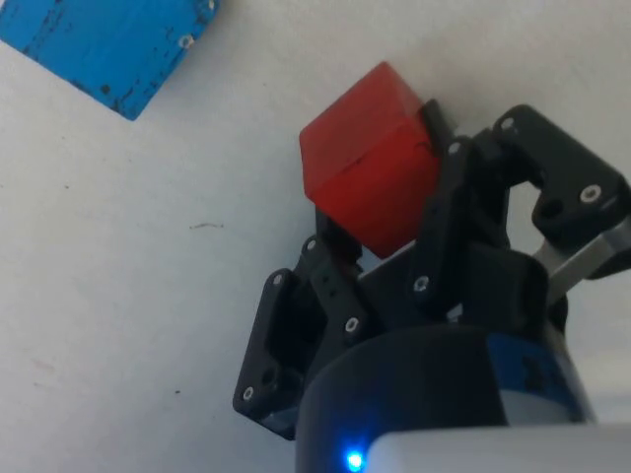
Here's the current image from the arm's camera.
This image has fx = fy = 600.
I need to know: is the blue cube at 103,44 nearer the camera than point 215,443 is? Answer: Yes.
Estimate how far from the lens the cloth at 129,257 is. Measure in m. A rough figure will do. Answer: 0.29 metres.
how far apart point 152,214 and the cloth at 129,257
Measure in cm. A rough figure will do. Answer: 3 centimetres.
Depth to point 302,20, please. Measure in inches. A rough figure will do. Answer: 9 inches.
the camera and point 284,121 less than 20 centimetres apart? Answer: No.
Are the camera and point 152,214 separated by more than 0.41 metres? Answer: No.
